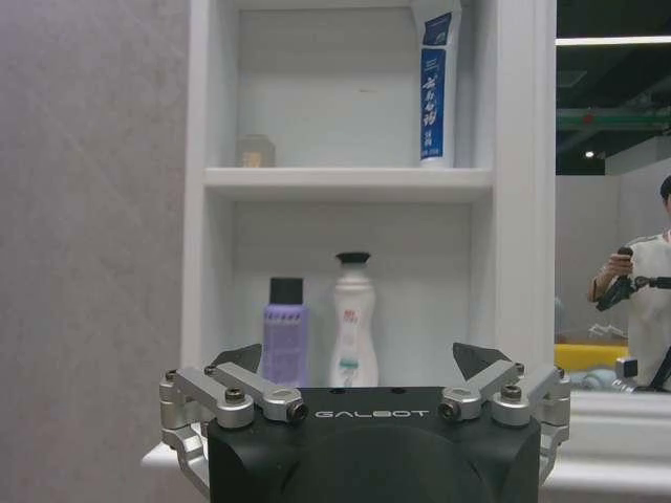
> what depth is the spot at pixel (x=234, y=52) at
(Unit: mm)
470mm.
> Find the distance between the spot at pixel (x=472, y=178) and the camera. (Unit: mm)
381mm.
> depth check: the spot at pixel (x=548, y=205) vs the spot at pixel (x=88, y=433), which is farther
The spot at pixel (x=88, y=433).
> Guess how far the spot at pixel (x=389, y=157) is from the lens. (Unit: mm)
475mm.
> i need the depth for the spot at pixel (x=160, y=256)
(Unit: mm)
483mm.
